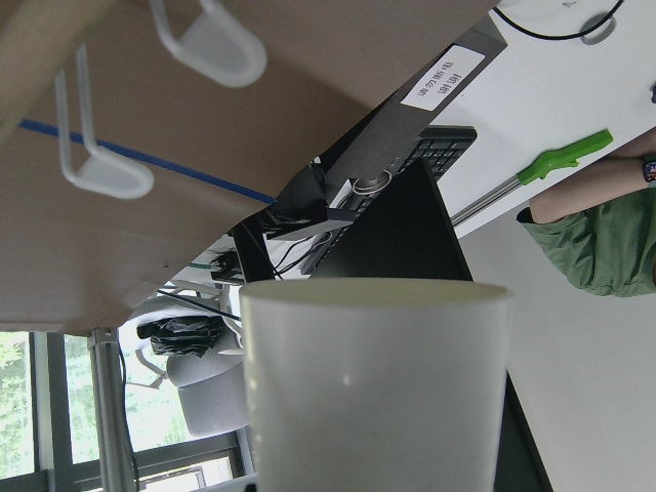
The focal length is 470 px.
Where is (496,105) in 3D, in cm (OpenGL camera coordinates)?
(23.6, 19.7, -66.8)

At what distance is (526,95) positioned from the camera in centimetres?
66.9

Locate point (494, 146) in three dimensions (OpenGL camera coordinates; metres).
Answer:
(0.269, 0.160, -0.772)

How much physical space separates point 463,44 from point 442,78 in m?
0.042

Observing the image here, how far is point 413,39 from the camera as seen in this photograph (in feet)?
1.219

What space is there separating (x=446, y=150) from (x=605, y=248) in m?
0.625

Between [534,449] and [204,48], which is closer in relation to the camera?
[204,48]

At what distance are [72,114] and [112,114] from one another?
1.05 inches

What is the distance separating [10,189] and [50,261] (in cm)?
13.6

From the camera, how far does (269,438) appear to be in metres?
0.100

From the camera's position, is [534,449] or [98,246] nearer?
[534,449]

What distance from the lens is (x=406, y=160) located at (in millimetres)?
697

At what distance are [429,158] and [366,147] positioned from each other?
0.655ft

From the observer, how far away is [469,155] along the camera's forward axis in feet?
2.547

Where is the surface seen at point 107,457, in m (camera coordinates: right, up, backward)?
(-0.289, -0.278, -0.615)

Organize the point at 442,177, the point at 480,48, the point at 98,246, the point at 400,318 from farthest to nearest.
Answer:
the point at 442,177, the point at 98,246, the point at 480,48, the point at 400,318

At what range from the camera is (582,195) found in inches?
40.16

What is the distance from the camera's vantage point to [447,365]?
0.093 m

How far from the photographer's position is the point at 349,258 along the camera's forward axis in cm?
58.2

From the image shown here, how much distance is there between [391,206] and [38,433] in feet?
6.454

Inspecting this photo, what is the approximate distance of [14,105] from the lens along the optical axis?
11.4 centimetres

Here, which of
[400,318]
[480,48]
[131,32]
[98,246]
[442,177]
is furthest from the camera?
[442,177]

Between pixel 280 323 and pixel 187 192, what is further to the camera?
pixel 187 192
